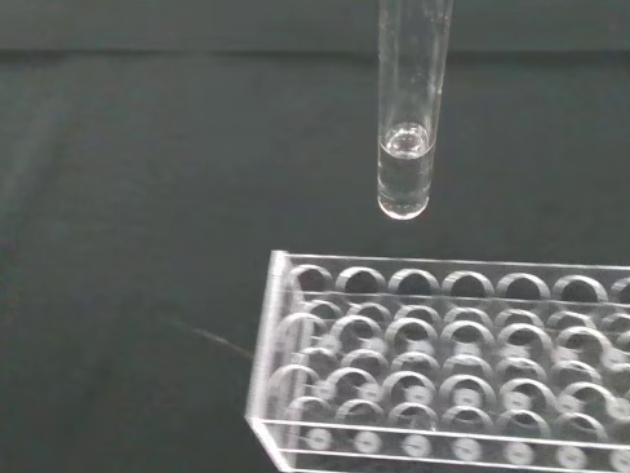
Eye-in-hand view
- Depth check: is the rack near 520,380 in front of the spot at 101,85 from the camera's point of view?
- yep
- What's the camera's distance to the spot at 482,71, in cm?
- 50.9 centimeters
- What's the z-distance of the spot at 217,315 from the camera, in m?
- 0.441 meters
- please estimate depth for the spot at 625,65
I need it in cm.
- 49.6 centimeters
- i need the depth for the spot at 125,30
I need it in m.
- 0.573 meters
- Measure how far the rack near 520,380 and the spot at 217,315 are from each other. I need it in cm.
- 16.6 centimeters
